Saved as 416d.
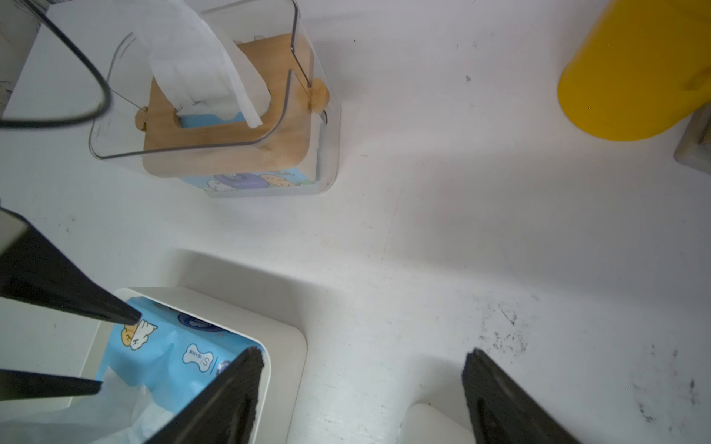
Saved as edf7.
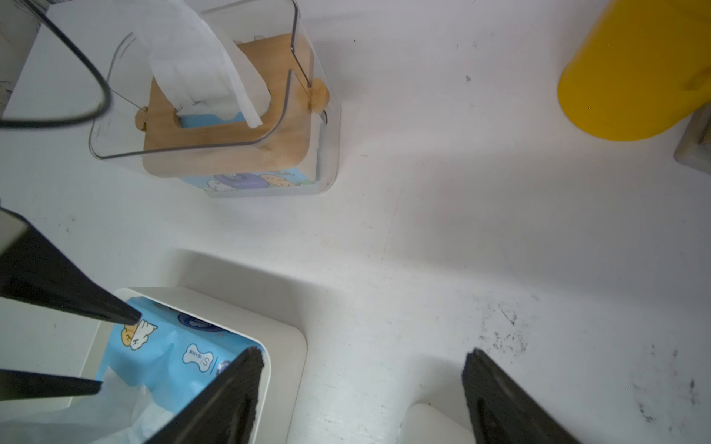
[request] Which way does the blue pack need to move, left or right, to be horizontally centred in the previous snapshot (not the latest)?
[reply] right
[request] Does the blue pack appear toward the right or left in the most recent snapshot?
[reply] left
